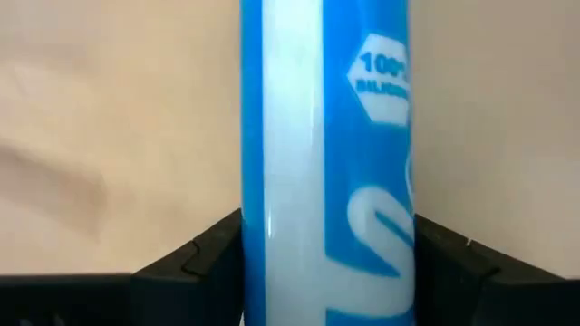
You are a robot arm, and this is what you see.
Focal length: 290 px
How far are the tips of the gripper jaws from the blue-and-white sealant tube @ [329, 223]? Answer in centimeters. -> 4.1
